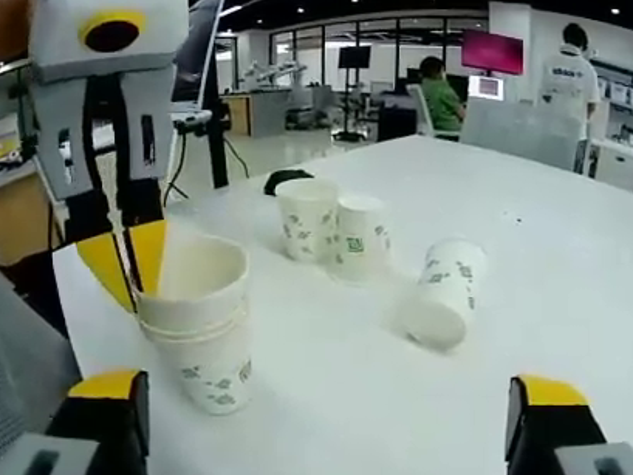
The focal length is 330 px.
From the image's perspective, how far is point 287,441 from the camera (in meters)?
0.188

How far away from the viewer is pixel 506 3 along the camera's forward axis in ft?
10.464

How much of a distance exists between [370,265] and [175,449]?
0.829 ft

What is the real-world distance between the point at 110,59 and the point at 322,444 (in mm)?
250

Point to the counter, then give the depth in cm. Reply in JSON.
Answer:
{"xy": [573, 334], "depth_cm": 24.7}

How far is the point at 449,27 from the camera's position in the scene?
419.5cm

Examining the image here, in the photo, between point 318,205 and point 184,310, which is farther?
point 318,205

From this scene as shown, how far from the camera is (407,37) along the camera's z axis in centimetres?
456.5

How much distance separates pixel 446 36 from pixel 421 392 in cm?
553.6

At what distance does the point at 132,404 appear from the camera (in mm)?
79

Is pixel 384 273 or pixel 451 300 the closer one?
pixel 451 300

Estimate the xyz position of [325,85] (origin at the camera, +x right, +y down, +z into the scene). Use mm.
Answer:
(133, -2319, 4634)

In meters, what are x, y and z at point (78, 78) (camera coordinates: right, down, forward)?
(-0.119, -0.077, 0.116)

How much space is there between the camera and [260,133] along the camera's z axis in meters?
4.551

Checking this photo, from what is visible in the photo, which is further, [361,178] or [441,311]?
[361,178]

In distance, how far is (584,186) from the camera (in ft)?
2.247

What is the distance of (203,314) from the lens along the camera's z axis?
156mm

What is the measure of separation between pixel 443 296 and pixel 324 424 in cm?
13.2
